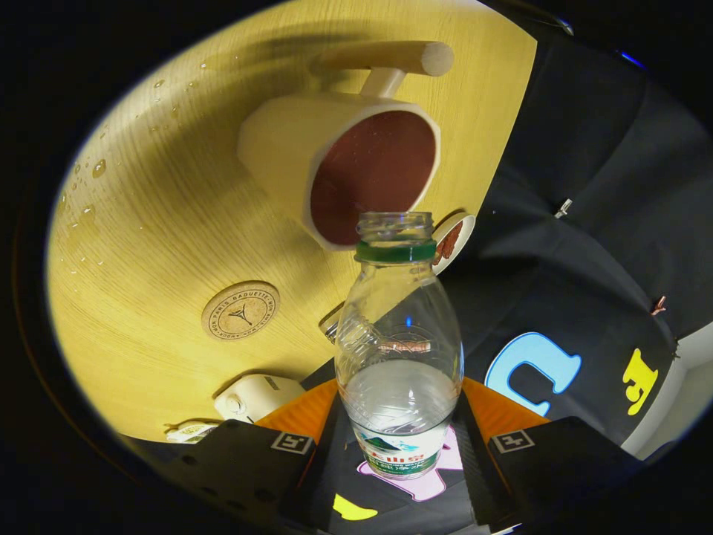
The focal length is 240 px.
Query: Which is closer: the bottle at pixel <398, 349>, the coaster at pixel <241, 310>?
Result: the bottle
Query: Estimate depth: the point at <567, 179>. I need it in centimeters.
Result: 59.2 centimeters
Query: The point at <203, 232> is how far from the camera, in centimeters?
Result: 16.4 centimeters
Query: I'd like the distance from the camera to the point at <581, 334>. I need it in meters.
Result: 0.509 meters
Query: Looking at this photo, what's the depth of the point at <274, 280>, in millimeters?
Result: 261 millimeters
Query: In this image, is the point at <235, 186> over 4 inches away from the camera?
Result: yes
